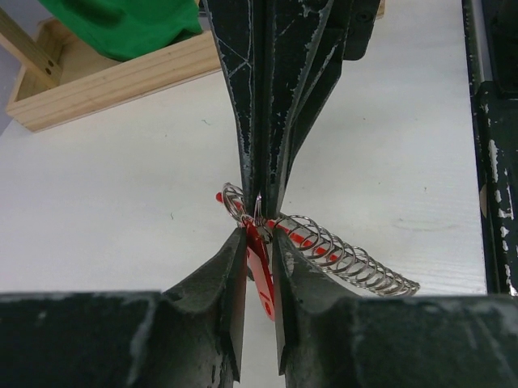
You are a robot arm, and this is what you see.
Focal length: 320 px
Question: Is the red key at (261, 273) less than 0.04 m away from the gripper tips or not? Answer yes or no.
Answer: yes

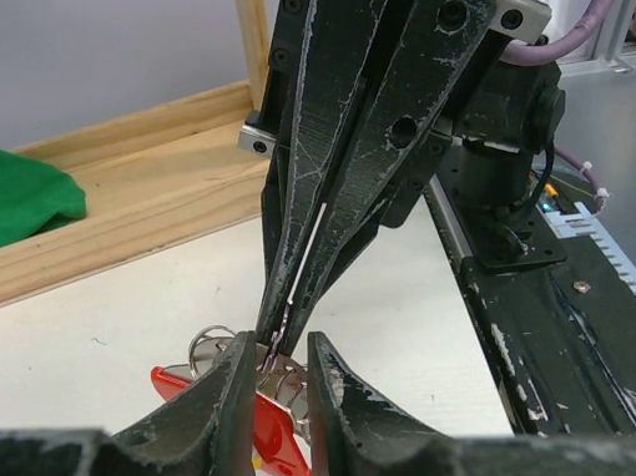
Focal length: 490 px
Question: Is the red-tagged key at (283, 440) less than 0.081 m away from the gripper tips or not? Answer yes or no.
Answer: yes

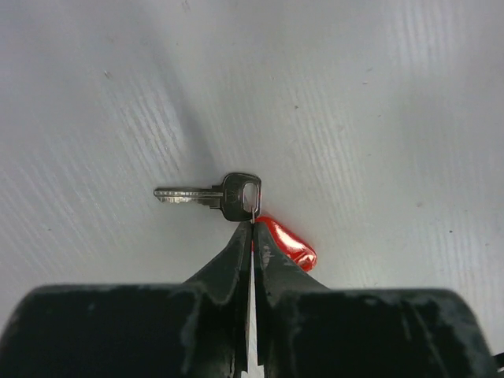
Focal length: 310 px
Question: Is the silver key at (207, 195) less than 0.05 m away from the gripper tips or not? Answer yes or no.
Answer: yes

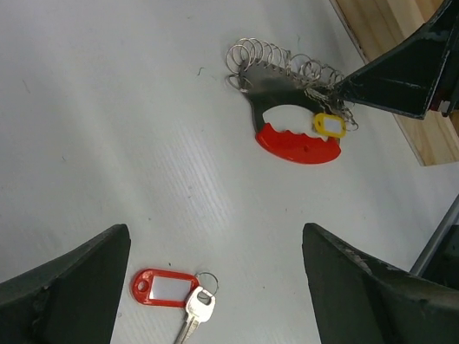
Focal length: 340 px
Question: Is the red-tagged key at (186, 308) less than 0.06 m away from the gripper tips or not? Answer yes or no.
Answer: no

